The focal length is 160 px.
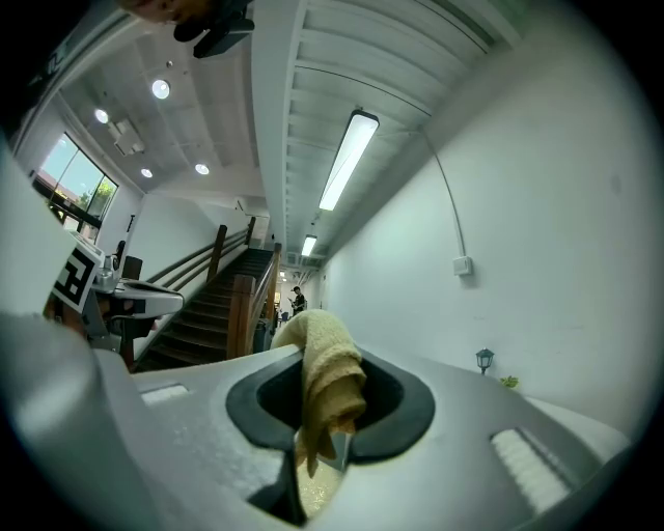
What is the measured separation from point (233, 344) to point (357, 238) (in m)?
1.971

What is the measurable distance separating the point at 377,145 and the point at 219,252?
3.531 metres

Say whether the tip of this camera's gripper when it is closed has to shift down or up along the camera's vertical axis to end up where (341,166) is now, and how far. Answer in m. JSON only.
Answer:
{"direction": "up", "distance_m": 0.861}

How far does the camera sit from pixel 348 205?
2340 millimetres

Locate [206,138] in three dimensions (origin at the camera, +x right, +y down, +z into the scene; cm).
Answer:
(-337.9, -339.1, 285.2)

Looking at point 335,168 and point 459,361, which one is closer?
point 459,361

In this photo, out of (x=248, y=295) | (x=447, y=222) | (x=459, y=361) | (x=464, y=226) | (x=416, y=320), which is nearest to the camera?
(x=459, y=361)

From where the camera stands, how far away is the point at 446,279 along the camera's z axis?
76.1 centimetres

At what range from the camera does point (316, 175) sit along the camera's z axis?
1752 mm

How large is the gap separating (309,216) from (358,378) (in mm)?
2788

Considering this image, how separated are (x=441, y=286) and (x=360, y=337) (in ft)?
3.880

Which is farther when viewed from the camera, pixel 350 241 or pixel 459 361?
pixel 350 241

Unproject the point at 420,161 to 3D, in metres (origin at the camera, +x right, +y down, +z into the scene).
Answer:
(0.729, -0.832, 1.036)

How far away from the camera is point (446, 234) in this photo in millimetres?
793

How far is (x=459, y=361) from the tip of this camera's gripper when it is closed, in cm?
90.7

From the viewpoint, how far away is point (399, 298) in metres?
1.148

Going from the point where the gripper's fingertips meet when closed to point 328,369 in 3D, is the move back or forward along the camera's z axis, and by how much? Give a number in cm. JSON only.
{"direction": "back", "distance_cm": 3.3}

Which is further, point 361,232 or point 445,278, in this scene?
point 361,232

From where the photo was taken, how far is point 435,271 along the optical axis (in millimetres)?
854

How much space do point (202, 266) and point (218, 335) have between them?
161.2cm

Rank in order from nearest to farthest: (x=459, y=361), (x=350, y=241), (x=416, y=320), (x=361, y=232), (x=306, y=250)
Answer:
1. (x=459, y=361)
2. (x=416, y=320)
3. (x=361, y=232)
4. (x=350, y=241)
5. (x=306, y=250)

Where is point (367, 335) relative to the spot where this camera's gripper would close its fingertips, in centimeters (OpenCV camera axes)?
(39.2, 71.5, 143.0)

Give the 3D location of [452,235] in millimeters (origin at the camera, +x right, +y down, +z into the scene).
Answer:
(693, -155, 751)

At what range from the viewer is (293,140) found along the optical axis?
4.153ft

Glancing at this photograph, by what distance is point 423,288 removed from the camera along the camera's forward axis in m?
0.925

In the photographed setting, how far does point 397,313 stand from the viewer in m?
1.142

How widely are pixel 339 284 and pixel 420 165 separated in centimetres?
219.5
